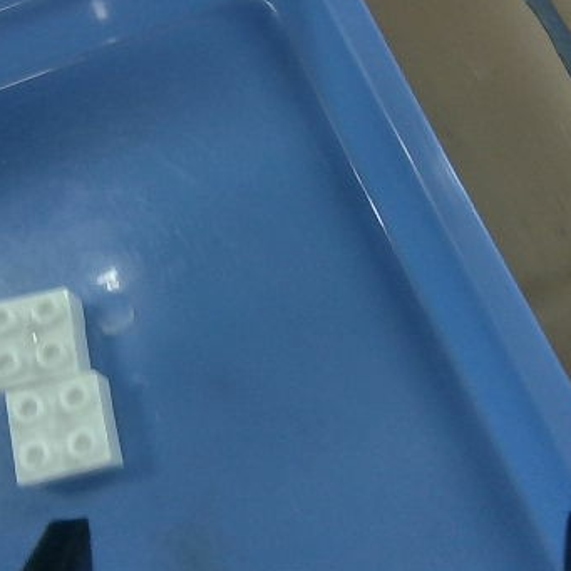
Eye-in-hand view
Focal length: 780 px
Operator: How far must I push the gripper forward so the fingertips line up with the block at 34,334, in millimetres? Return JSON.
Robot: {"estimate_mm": 114}
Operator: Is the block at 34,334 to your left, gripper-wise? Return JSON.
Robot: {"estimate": true}
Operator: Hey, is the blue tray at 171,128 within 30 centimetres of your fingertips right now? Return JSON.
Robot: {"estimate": true}
